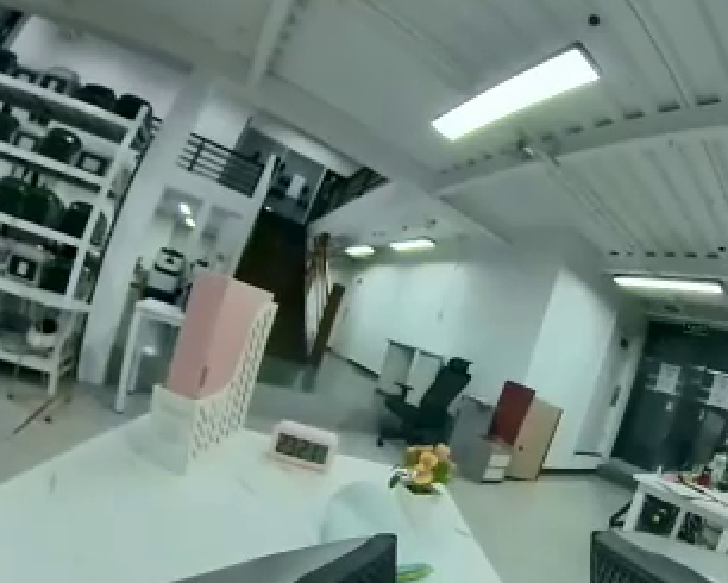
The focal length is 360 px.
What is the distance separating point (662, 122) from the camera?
1583 mm

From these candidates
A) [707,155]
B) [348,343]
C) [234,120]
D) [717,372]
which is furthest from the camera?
[348,343]

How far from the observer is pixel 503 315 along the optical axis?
3886 millimetres

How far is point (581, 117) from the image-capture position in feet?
6.80

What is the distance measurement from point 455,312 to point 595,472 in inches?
118.08

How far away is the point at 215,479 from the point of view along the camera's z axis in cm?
56.8

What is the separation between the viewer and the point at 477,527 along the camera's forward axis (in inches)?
76.69

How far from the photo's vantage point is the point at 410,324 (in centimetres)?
527.6

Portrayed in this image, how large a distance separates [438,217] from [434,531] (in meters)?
4.60

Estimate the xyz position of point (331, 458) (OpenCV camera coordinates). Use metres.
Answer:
(-0.081, 0.338, 0.718)

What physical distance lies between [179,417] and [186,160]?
4674 millimetres

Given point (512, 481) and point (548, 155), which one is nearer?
point (548, 155)

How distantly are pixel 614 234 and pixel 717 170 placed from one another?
5.042 feet

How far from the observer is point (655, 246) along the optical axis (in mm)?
2958

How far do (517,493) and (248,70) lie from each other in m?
4.52

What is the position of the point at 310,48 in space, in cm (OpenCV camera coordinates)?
(-51.5, -188.4, 276.8)

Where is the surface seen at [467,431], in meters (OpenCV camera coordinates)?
(0.963, 1.380, 3.253)

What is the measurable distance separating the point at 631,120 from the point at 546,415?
2.82 metres

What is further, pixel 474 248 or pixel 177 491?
pixel 474 248

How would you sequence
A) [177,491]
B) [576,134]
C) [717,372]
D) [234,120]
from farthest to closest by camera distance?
1. [234,120]
2. [717,372]
3. [576,134]
4. [177,491]

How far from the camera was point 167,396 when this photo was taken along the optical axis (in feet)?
1.87

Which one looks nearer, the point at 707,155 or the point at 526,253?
the point at 707,155

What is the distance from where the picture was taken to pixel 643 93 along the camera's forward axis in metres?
1.60
